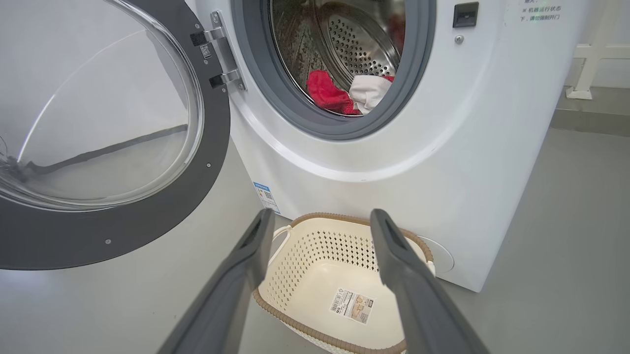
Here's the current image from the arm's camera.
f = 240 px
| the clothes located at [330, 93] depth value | 473 mm |
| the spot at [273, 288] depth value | 461 mm |
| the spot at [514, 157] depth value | 264 mm |
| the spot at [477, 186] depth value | 311 mm |
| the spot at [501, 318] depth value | 413 mm |
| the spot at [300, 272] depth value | 546 mm |
